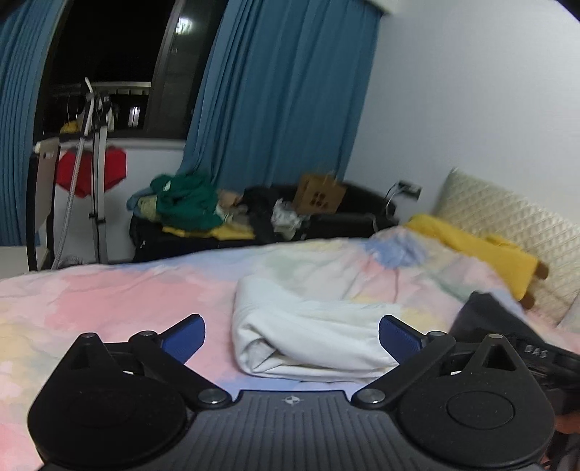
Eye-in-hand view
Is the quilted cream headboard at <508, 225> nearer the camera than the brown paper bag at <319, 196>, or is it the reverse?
Pretty sure it's the quilted cream headboard.
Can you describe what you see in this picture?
I see a bedroom with a bed in front of my black gripper, a pale cloth lying on it, blue curtains by a window, and a pile of clothes and bags behind the bed.
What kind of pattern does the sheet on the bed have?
Soft, blurry pastel patches
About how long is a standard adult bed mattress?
A standard adult mattress is usually about 1.9 to 2 metres long.
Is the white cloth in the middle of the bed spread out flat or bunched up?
It is loosely folded and bunched up.
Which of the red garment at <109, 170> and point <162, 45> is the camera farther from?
The more distant is point <162, 45>.
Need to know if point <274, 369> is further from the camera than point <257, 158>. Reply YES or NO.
NO
